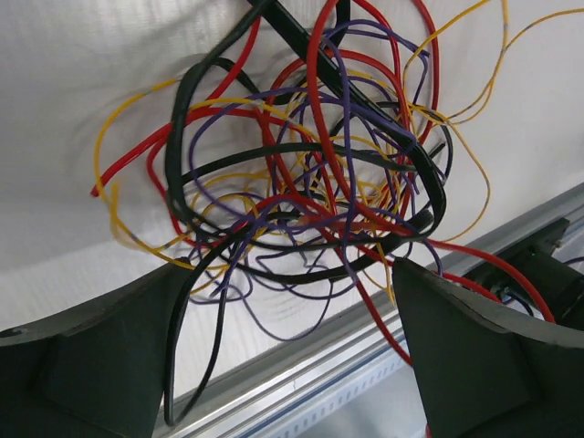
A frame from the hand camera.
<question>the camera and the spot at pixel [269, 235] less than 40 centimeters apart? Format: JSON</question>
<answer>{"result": true}</answer>
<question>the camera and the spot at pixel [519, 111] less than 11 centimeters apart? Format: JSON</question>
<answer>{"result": false}</answer>
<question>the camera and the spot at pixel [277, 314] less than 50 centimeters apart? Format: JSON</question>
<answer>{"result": true}</answer>
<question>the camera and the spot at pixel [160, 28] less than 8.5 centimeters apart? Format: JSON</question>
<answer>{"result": false}</answer>
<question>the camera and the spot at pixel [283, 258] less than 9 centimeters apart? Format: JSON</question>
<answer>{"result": false}</answer>
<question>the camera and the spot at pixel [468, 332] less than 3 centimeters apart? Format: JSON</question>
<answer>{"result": false}</answer>
